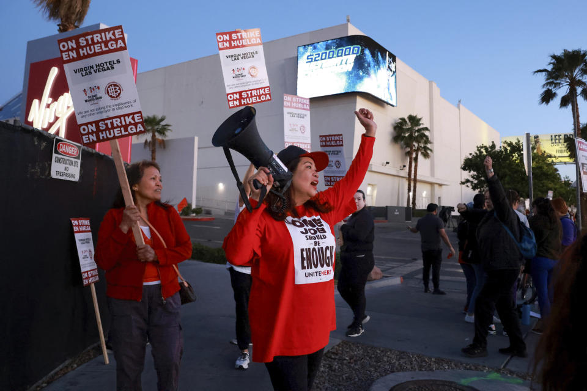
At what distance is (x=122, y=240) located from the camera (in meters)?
2.78

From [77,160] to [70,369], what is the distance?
2.14 m

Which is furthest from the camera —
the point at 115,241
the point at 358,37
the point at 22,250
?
the point at 358,37

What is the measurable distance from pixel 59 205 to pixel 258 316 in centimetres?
279

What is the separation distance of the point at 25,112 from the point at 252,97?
11.3 metres

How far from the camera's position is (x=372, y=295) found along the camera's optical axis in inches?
323

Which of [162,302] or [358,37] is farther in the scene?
[358,37]

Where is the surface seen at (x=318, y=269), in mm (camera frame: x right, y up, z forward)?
(145, -435, 2418)

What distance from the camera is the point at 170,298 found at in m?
2.93

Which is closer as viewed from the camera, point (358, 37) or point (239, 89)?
point (239, 89)

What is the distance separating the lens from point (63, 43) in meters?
3.46

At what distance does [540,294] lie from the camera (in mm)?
5672

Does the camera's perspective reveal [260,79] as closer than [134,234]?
No

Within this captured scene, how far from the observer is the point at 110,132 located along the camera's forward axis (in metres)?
3.43

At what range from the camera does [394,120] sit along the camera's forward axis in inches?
1704

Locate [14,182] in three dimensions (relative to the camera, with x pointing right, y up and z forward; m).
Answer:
(-2.26, 0.11, 3.35)

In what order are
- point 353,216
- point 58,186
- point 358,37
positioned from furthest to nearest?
1. point 358,37
2. point 353,216
3. point 58,186

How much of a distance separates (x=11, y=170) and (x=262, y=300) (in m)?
2.43

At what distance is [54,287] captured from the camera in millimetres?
3881

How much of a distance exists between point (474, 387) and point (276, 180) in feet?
9.40

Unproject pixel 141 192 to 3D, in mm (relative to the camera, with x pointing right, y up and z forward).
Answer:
(-1143, 21, 3107)

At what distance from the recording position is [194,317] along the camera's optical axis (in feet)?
20.2

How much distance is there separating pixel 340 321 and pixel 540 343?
5183 mm
